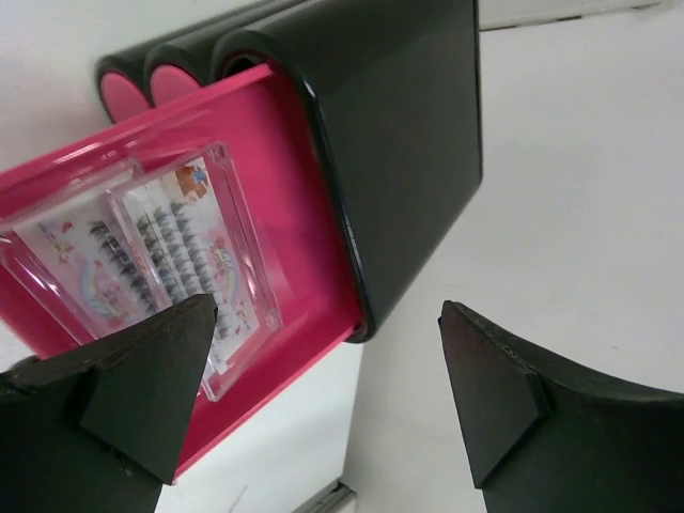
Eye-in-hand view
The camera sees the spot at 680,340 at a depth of 18 in.
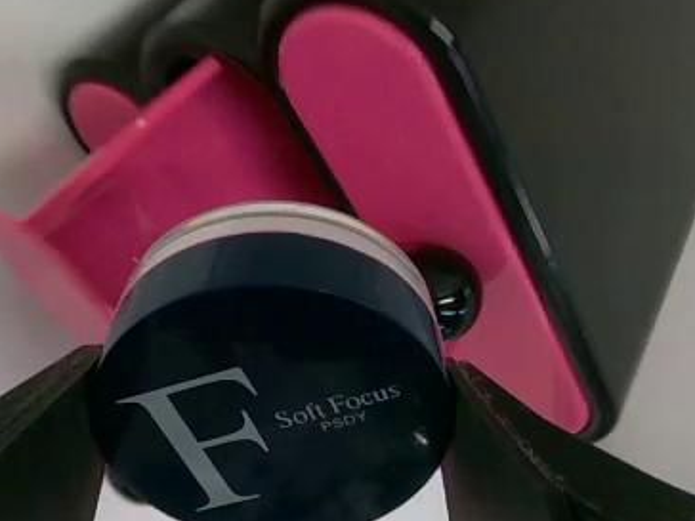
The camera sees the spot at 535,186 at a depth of 8 in.
